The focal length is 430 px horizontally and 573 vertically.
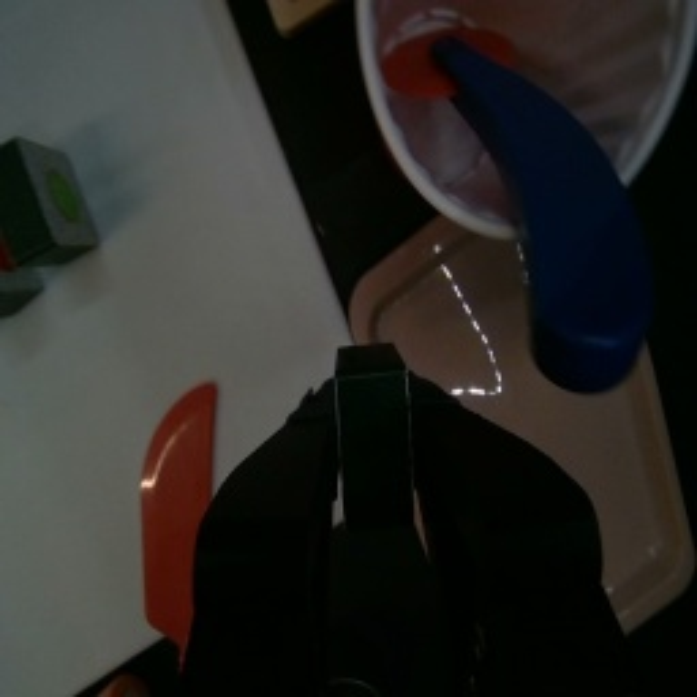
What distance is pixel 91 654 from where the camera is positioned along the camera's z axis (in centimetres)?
25.1

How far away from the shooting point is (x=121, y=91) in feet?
0.717

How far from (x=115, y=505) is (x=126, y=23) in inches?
7.67

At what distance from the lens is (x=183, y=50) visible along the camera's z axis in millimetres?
218

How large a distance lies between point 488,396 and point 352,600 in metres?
0.122

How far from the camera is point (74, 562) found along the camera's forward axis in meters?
0.245

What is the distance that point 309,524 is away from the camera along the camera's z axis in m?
0.076

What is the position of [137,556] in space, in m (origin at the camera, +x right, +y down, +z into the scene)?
(-0.125, 0.091, 0.247)

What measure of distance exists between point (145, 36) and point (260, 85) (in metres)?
0.060

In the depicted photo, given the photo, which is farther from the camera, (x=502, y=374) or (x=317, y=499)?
(x=502, y=374)

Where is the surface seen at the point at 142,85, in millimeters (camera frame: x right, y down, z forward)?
(-108, -102, 219)

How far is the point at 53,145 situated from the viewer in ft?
0.720

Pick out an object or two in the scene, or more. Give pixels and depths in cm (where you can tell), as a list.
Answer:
- flat pink tray [641, 477]: 25.9 cm
- blue knife [545, 208]
- red knife [172, 505]: 24.4 cm

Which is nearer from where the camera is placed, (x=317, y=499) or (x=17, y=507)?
(x=317, y=499)

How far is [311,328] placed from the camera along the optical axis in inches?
9.36

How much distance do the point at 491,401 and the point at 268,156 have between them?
0.532 ft

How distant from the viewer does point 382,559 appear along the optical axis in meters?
0.254
